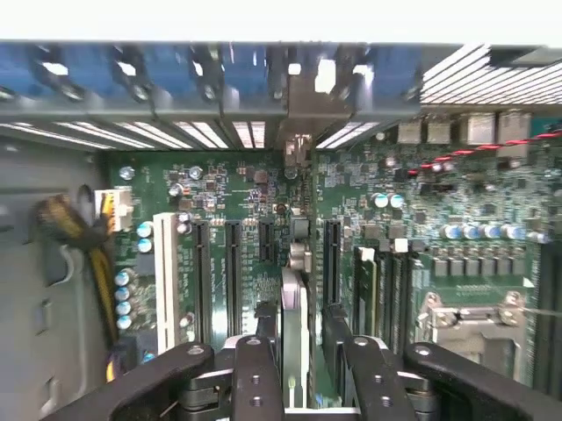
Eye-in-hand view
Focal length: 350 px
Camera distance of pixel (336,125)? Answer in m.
about 0.13 metres
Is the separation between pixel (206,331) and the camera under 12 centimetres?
no
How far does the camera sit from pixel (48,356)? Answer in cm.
about 16 centimetres
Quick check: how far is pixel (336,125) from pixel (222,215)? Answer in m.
about 0.11 metres
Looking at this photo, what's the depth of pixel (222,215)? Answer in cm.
about 21 centimetres
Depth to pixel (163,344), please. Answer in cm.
about 21 centimetres
